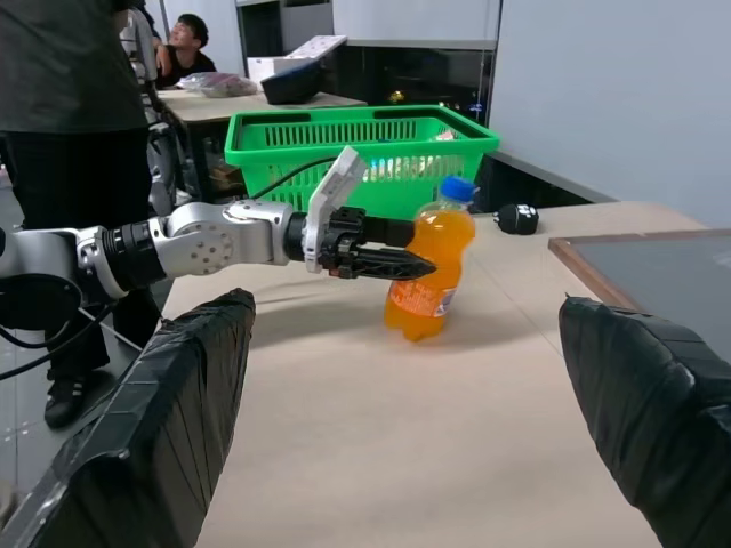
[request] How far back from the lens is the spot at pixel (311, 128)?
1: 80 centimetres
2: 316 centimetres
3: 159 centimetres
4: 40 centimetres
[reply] 1
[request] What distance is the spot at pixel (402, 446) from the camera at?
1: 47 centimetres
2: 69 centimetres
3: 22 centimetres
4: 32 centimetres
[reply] 4
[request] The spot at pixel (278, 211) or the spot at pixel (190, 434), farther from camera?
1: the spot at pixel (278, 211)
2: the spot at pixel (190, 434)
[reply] 1
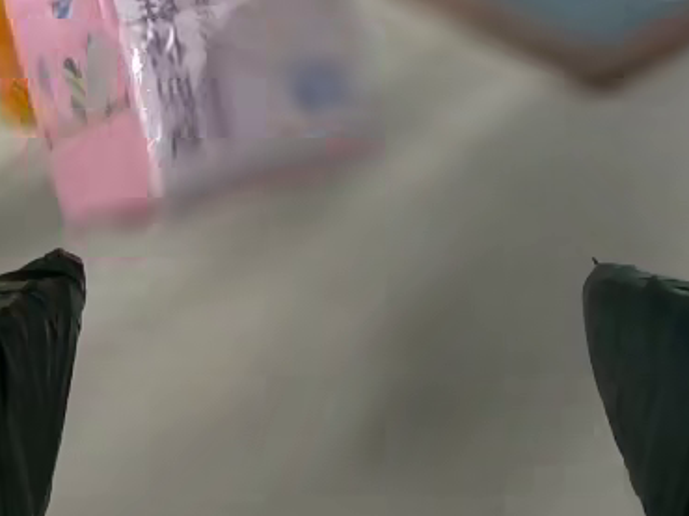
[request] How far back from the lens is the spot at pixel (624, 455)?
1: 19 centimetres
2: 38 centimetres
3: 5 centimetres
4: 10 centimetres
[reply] 4
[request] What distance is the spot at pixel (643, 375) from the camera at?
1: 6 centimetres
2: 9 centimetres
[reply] 2
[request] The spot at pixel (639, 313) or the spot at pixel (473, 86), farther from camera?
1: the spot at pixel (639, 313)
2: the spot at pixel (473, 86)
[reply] 2
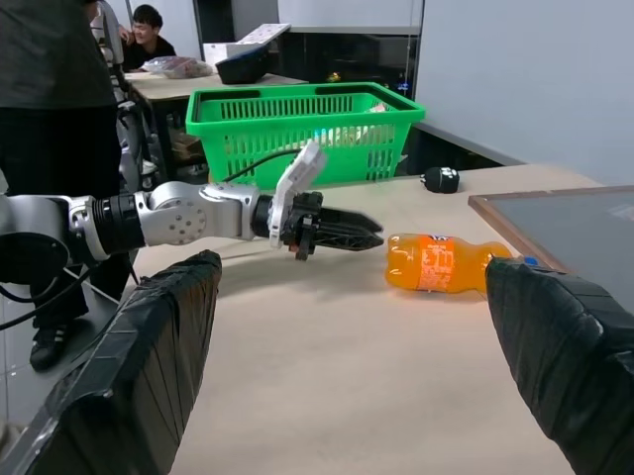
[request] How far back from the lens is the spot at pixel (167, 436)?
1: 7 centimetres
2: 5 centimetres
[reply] 1
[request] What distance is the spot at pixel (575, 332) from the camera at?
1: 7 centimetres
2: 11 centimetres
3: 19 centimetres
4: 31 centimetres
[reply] 1
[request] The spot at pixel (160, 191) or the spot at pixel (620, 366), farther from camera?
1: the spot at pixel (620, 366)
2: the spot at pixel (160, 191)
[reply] 2
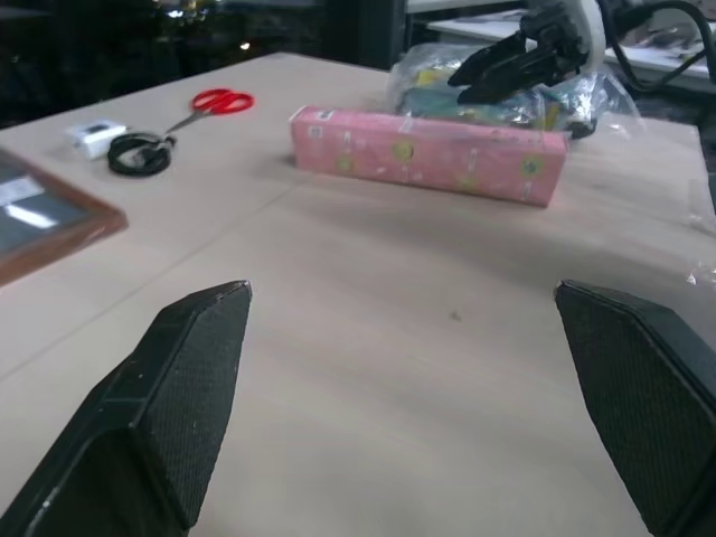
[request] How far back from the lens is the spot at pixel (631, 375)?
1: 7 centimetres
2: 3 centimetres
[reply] 1
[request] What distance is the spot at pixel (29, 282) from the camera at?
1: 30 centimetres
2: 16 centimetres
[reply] 1
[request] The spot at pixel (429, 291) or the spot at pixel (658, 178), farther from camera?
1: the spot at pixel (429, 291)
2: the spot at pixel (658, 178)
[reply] 2
